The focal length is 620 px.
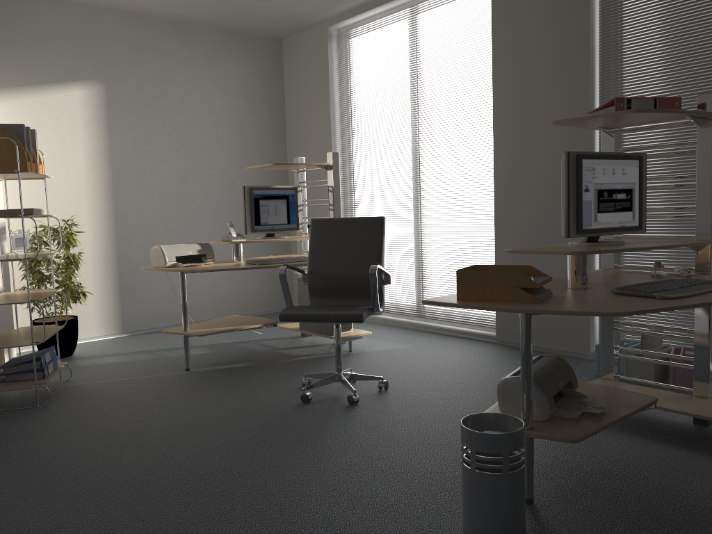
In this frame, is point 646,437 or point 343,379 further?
point 343,379

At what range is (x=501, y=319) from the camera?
4.85m

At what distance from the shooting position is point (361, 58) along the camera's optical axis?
6100 mm

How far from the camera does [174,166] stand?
6.03 metres

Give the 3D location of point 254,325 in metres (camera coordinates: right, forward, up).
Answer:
(-0.74, 4.51, -0.43)

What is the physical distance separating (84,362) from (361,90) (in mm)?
3573

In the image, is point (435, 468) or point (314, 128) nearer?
point (435, 468)

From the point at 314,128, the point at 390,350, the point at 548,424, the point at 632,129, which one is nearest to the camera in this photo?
the point at 548,424

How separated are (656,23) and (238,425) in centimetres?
348

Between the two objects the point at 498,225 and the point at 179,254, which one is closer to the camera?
the point at 179,254

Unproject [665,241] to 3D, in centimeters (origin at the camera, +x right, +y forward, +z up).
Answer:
(146, 290, 12)

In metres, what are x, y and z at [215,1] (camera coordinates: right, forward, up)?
(-1.25, 5.49, 2.37)

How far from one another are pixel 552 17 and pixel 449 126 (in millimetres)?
1184

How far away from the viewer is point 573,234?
2.71 m

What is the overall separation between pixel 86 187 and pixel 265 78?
2.27 meters

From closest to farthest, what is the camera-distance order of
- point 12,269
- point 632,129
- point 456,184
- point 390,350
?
point 632,129 → point 12,269 → point 390,350 → point 456,184

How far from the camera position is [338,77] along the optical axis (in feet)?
20.6

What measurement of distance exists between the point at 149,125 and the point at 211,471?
413 cm

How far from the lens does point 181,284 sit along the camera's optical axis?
4299 millimetres

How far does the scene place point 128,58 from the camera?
5.69m

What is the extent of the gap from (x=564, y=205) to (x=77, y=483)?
238 centimetres

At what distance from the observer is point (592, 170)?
8.94 ft

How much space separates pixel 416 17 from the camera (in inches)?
210
